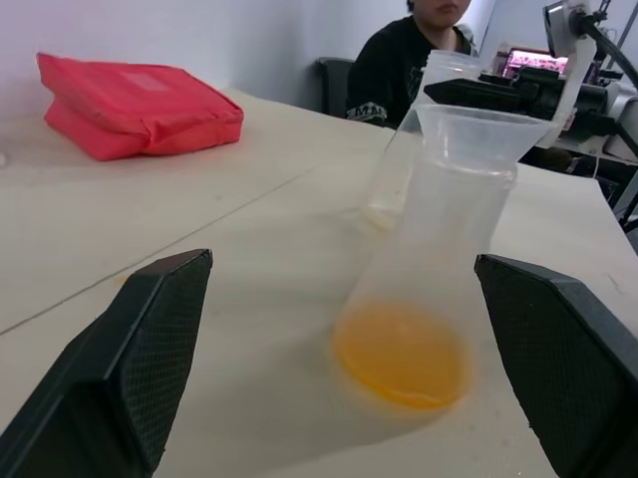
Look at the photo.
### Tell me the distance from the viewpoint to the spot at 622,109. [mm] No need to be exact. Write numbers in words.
two hundred seventy-seven millimetres

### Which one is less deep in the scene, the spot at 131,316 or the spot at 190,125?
the spot at 131,316

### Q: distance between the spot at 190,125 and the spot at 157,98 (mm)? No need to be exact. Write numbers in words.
sixty-four millimetres

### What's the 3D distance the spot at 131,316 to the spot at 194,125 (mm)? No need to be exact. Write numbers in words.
four hundred seventy-nine millimetres

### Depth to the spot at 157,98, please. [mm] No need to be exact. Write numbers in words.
five hundred five millimetres

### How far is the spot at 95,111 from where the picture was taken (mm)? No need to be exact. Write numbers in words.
four hundred forty-nine millimetres

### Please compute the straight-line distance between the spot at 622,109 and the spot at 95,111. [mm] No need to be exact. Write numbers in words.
five hundred twelve millimetres

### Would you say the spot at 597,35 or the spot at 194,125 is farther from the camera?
the spot at 194,125

